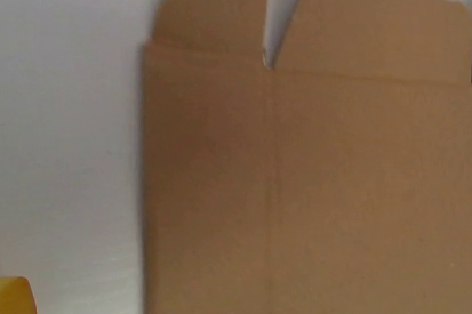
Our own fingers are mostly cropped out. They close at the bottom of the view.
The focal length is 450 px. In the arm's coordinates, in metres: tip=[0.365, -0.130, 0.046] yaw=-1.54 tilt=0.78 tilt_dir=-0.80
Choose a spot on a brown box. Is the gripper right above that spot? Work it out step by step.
Brown box: pixel (341, 193)
Where the gripper would land: (182, 263)
Error right in the image ≈ 0.060 m
Error up in the image ≈ 0.016 m
Image right, in the arm's axes = (cos(yaw), sin(yaw)) = (cos(-1.54), sin(-1.54)) = (0.031, -1.000)
Image up, in the arm's axes = (-sin(yaw), cos(yaw)) = (1.000, 0.031)
Move = error right × image right + error up × image up = 0.060 × (0.031, -1.000) + 0.016 × (1.000, 0.031) = (0.018, -0.060) m
Target = tip + move = (0.365, -0.130) + (0.018, -0.060) = (0.383, -0.190) m
Distance to move = √(0.018² + (-0.060)²) = 0.063 m
Lined up (within 0.02 m)? 0.063 ≥ 0.02, so no
